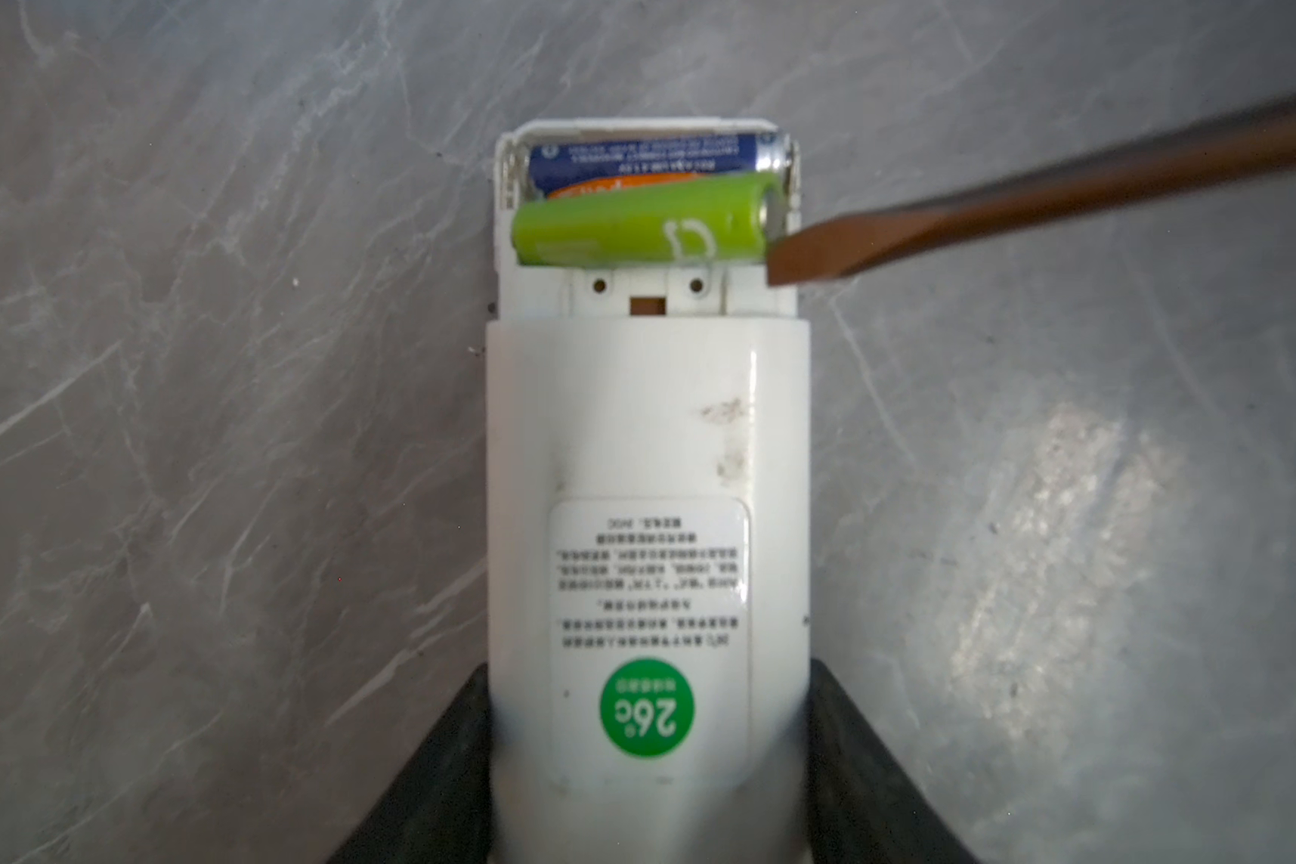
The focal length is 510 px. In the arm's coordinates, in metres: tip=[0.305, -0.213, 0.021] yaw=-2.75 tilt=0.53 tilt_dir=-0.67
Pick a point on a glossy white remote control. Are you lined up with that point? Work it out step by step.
Glossy white remote control: at (648, 428)
Going straight down, the gripper lands at: (647, 696)
Error right in the image ≈ 0.004 m
Error up in the image ≈ 0.047 m
Image right, in the arm's axes = (cos(yaw), sin(yaw)) = (cos(-2.75), sin(-2.75)) = (-0.924, -0.382)
Image up, in the arm's axes = (-sin(yaw), cos(yaw)) = (0.382, -0.924)
Move = error right · image right + error up · image up = 0.004 · (-0.924, -0.382) + 0.047 · (0.382, -0.924) = (0.014, -0.045) m
Goal = tip + move = (0.305, -0.213) + (0.014, -0.045) = (0.319, -0.258) m
Distance to move = √(0.014² + (-0.045)²) = 0.047 m
Lined up (within 0.02 m)? 0.047 ≥ 0.02, so no
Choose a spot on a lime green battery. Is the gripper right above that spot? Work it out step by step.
Lime green battery: at (644, 227)
Going straight down, the gripper lands at: (647, 696)
Error right in the image ≈ 0.003 m
Error up in the image ≈ 0.076 m
Image right, in the arm's axes = (cos(yaw), sin(yaw)) = (cos(-2.75), sin(-2.75)) = (-0.924, -0.382)
Image up, in the arm's axes = (-sin(yaw), cos(yaw)) = (0.382, -0.924)
Move = error right · image right + error up · image up = 0.003 · (-0.924, -0.382) + 0.076 · (0.382, -0.924) = (0.026, -0.071) m
Goal = tip + move = (0.305, -0.213) + (0.026, -0.071) = (0.331, -0.284) m
Distance to move = √(0.026² + (-0.071)²) = 0.076 m
Lined up (within 0.02 m)? 0.076 ≥ 0.02, so no
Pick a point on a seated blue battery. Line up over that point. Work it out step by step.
Seated blue battery: at (644, 158)
Going straight down, the gripper lands at: (647, 696)
Error right in the image ≈ 0.002 m
Error up in the image ≈ 0.090 m
Image right, in the arm's axes = (cos(yaw), sin(yaw)) = (cos(-2.75), sin(-2.75)) = (-0.924, -0.382)
Image up, in the arm's axes = (-sin(yaw), cos(yaw)) = (0.382, -0.924)
Move = error right · image right + error up · image up = 0.002 · (-0.924, -0.382) + 0.090 · (0.382, -0.924) = (0.033, -0.084) m
Goal = tip + move = (0.305, -0.213) + (0.033, -0.084) = (0.338, -0.297) m
Distance to move = √(0.033² + (-0.084)²) = 0.090 m
Lined up before the move (within 0.02 m)? 0.090 ≥ 0.02, so no
